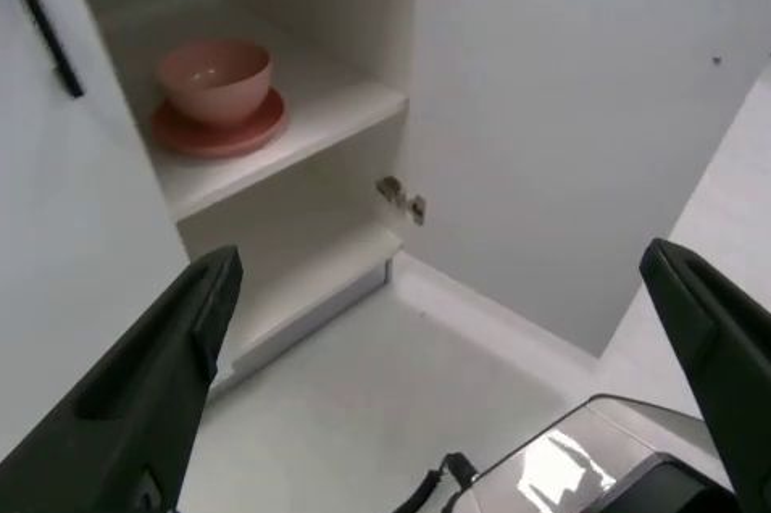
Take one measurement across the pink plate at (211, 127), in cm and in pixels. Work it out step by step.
Actual size ≈ 15.9 cm
Edges: (155, 134), (284, 119)
Apparent size = √((284 - 155)² + (134 - 119)²) = 130 px
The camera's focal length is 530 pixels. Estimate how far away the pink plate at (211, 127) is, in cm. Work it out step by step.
Distance from the camera = focal length × actual size / apparent size = 530 × 15.9 / 130 = 64.8 cm
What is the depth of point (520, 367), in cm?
95.8
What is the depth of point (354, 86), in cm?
77.4
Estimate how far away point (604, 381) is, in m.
0.951
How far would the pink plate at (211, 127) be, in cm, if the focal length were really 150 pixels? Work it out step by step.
Distance from the camera = focal length × actual size / apparent size = 150 × 15.9 / 130 = 18.3 cm
